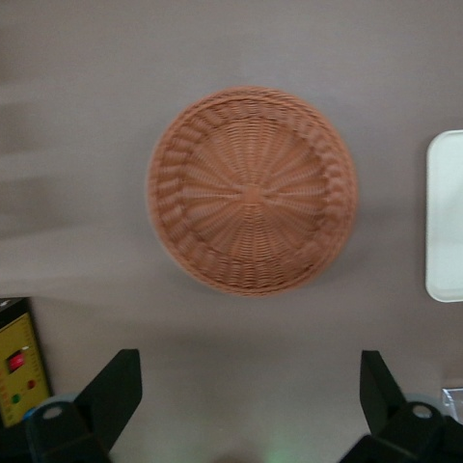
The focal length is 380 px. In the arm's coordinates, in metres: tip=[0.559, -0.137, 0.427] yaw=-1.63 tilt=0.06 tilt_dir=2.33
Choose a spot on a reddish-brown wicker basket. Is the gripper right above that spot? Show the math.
Reddish-brown wicker basket: at (254, 195)
Where the gripper would land: (283, 213)
Error right in the picture ≈ -0.044 m
Error up in the picture ≈ 0.027 m
Picture right, in the arm's axes = (cos(yaw), sin(yaw)) = (cos(-1.63), sin(-1.63)) = (-0.059, -0.998)
Picture up, in the arm's axes = (-sin(yaw), cos(yaw)) = (0.998, -0.059)
Move = error right × picture right + error up × picture up = -0.044 × (-0.059, -0.998) + 0.027 × (0.998, -0.059) = (0.030, 0.042) m
Target = tip + move = (0.559, -0.137) + (0.030, 0.042) = (0.589, -0.095) m
Distance to move = √(0.030² + 0.042²) = 0.052 m
Lined up (within 0.02 m)? 0.052 ≥ 0.02, so no
